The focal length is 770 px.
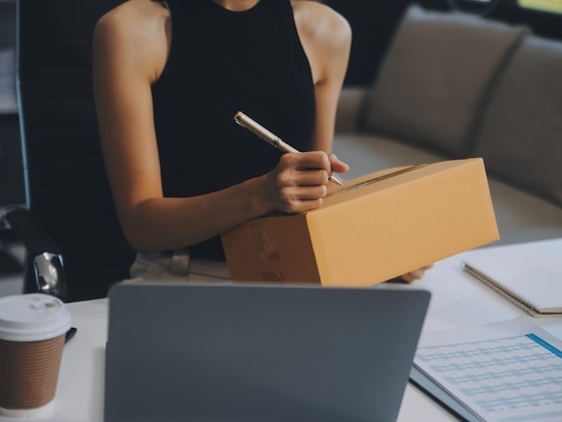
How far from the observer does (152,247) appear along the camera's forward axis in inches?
53.9

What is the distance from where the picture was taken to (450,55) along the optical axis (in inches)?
115

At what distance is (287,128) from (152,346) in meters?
0.84

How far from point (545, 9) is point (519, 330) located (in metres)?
2.21

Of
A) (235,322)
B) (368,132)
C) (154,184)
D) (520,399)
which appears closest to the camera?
(235,322)

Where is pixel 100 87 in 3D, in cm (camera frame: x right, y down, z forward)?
(-32, -22, 138)

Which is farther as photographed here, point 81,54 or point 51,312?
point 81,54

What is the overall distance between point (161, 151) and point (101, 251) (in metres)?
0.33

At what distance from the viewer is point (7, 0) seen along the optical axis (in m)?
2.97

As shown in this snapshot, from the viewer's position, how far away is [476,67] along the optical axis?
2805mm

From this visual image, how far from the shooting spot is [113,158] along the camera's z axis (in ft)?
4.53

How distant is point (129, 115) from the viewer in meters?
1.35

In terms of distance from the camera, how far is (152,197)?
1.35 metres

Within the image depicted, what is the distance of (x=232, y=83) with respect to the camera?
1.46m

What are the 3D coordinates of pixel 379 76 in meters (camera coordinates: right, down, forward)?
(0.42, -0.58, 3.29)

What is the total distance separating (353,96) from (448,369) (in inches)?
97.3

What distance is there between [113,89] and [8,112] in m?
1.73

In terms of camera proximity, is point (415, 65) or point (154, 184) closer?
point (154, 184)

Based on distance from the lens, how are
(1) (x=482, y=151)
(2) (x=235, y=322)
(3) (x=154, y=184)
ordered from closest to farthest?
(2) (x=235, y=322), (3) (x=154, y=184), (1) (x=482, y=151)

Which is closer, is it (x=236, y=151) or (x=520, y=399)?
(x=520, y=399)

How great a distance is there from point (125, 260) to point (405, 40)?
189 cm

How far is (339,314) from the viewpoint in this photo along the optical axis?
29.6 inches

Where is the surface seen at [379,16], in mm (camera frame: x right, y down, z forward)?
(473, -931, 3687)
